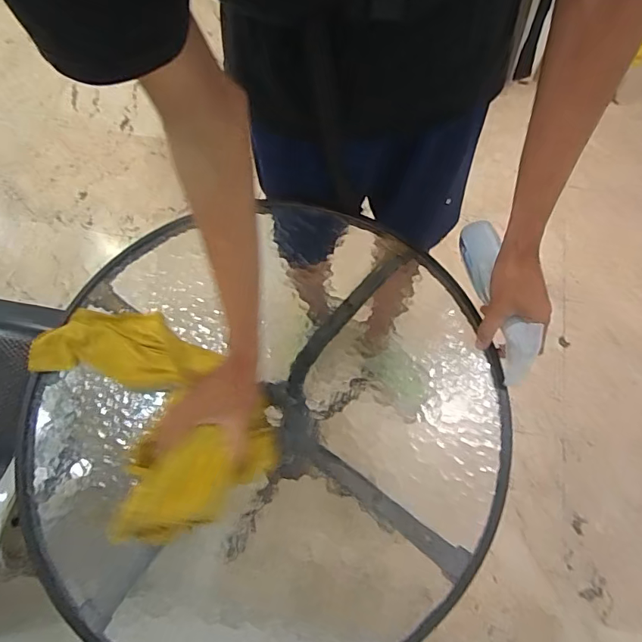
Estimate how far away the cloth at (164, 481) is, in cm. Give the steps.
Endpoints: (83, 309), (192, 527)
Actual span ≈ 27.8 cm
Span in pixels = sqrt((192 - 83)^2 + (527 - 309)^2) = 244 px
Focal length ≈ 470 px
Distance from the camera = focal length * actual span / span in pixels = 470 * 27.8 / 244 = 53.5 cm
